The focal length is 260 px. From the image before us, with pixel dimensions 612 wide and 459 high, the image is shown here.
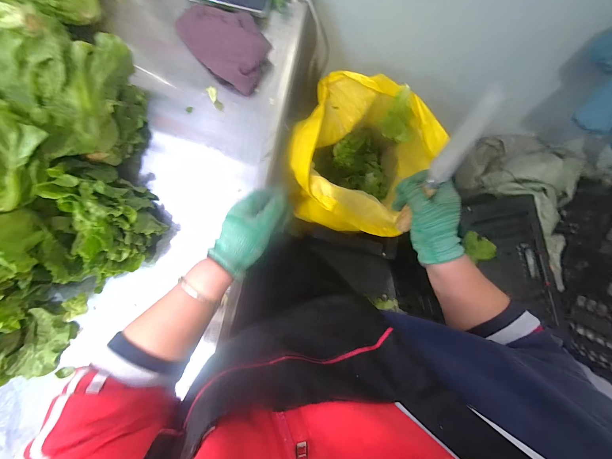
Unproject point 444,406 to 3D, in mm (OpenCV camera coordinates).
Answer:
(98, 125, 184)

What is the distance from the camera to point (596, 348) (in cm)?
75.1

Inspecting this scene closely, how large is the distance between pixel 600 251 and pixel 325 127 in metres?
0.910

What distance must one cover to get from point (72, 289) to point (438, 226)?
58.5cm

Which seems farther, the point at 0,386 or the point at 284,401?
the point at 0,386

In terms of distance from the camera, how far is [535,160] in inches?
31.05

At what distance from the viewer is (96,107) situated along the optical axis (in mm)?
387

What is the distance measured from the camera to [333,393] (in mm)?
214

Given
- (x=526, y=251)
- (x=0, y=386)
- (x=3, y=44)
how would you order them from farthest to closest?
(x=526, y=251), (x=0, y=386), (x=3, y=44)

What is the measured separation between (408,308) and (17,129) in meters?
1.346

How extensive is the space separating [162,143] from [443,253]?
0.732 meters

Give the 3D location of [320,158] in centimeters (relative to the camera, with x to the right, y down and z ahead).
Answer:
(5.0, -23.9, 87.6)

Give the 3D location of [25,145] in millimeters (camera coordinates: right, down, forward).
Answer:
(-331, -100, 308)

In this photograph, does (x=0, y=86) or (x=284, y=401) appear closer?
(x=284, y=401)

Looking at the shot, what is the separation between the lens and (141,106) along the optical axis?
47.6cm

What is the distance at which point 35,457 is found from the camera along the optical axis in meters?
0.198

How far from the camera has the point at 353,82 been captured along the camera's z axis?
2.019ft

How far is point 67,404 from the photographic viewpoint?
22.2 centimetres

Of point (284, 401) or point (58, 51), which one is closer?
point (284, 401)

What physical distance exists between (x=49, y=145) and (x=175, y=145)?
0.442 meters

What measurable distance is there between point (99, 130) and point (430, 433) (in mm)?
535

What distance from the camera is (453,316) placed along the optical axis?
1.125ft

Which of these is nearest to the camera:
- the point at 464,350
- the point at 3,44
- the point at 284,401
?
the point at 284,401
